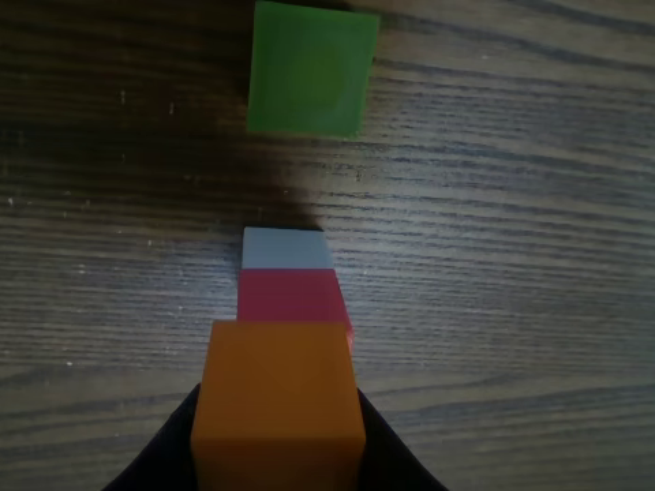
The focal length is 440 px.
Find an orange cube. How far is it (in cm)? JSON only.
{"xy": [279, 430], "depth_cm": 6.7}
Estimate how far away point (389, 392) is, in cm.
17.8
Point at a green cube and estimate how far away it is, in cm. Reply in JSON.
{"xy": [314, 42], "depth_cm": 9.0}
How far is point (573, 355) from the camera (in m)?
0.175
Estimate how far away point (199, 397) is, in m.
0.071
